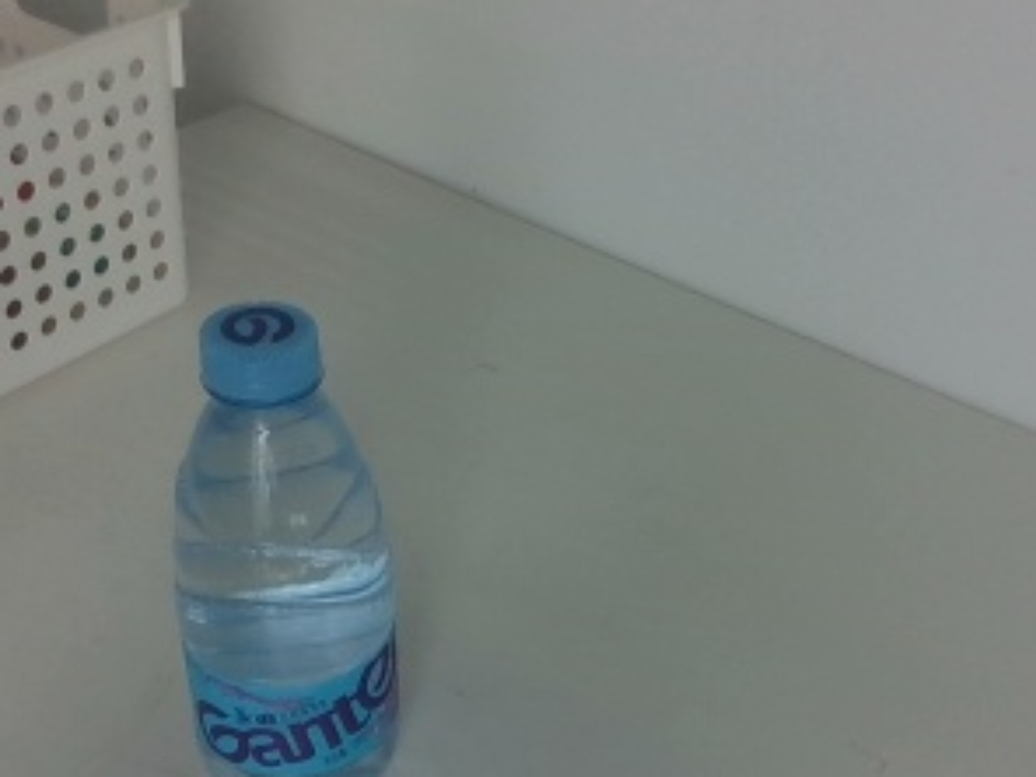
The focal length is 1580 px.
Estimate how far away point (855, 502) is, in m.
0.648
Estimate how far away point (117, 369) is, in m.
0.711
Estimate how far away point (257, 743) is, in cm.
46.9
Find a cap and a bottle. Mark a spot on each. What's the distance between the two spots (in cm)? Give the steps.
Cap: pixel (260, 337), depth ≈ 41.6 cm
Bottle: pixel (285, 582), depth ≈ 43.7 cm
Difference across the image ≈ 6.5 cm
Depth difference = 43.7 − 41.6 = 2.1 cm
Distance = √(difference across the image² + depth difference²) = √(6.5² + 2.1²) = 6.8 cm
